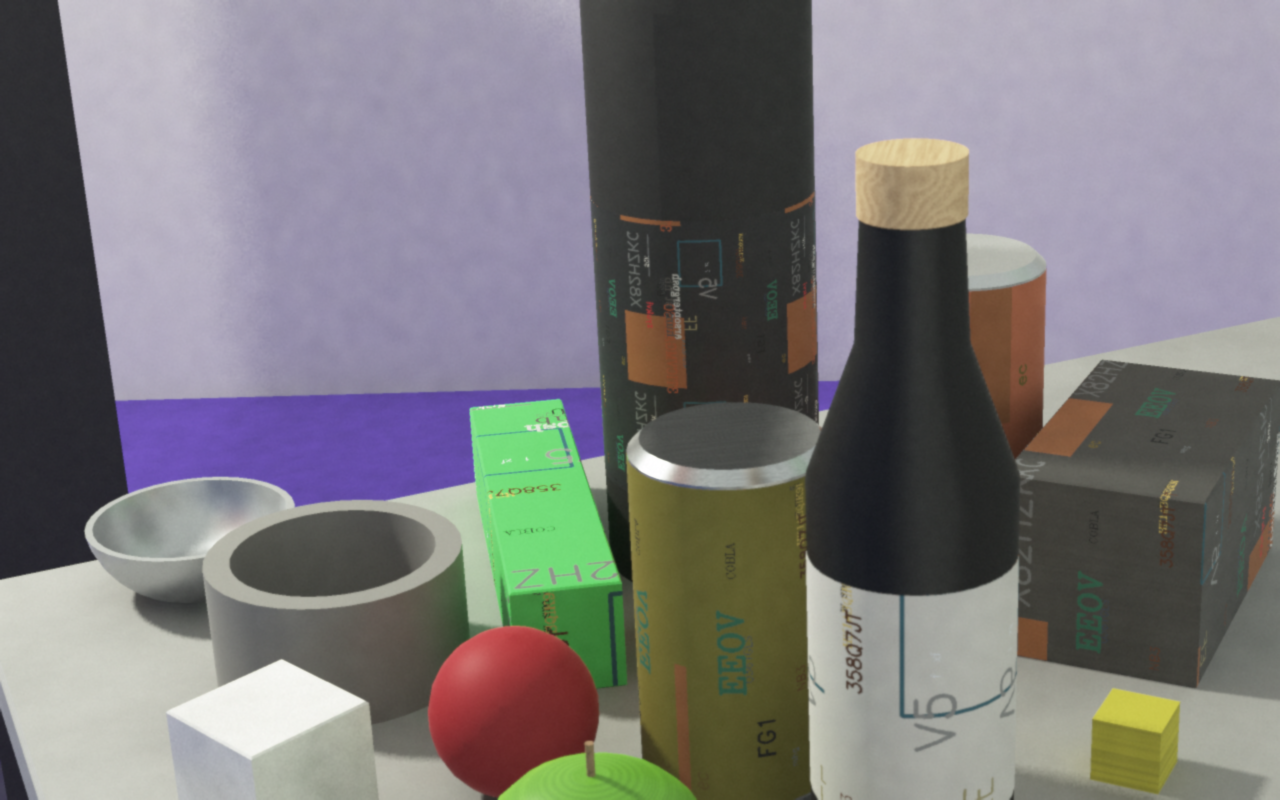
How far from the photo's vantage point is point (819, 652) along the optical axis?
0.597m

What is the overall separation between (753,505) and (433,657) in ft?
0.565

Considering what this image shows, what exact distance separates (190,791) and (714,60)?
0.314m

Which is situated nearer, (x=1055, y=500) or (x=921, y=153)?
(x=921, y=153)

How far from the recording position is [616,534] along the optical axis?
0.854 m

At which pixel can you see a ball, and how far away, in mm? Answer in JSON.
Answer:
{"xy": [510, 707], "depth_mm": 669}

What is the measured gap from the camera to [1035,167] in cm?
355.5

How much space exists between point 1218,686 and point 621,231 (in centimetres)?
27.4

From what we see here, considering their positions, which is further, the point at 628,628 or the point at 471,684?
the point at 628,628

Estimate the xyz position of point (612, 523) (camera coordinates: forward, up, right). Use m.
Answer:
(0.856, -0.050, -0.011)

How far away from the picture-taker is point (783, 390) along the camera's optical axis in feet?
2.673

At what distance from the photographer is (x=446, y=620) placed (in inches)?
30.02

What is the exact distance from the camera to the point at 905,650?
0.576 m

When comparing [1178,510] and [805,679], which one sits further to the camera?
[1178,510]

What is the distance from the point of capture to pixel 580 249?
3641 mm

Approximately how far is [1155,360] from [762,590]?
477 mm

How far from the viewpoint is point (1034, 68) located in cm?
349.5

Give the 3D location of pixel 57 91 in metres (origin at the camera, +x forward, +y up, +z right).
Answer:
(1.861, 0.274, -0.517)

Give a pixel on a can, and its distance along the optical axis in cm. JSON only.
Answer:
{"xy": [723, 597], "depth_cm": 65.2}
